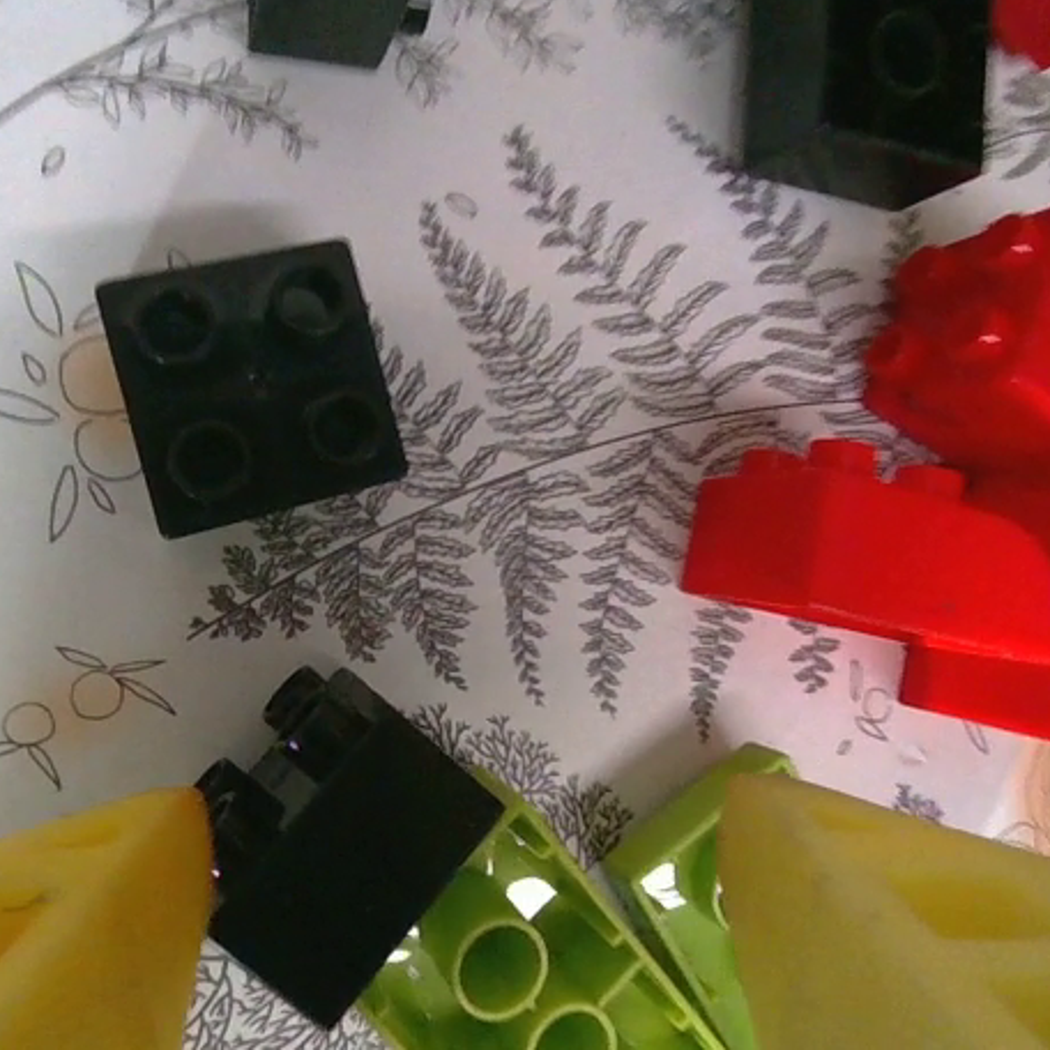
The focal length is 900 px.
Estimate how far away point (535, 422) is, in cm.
14.0
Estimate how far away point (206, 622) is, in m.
0.125
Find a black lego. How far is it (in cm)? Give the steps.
Location: (355, 820)
Edge pixels: (227, 949), (415, 728)
Size in the image = sqrt((415 - 227)^2 + (949 - 728)^2) = 290 px
Real size ≈ 3.1 cm
Depth = focal length * real size / size in the image = 900 * 3.1 / 290 = 9.6 cm
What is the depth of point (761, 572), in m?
0.127
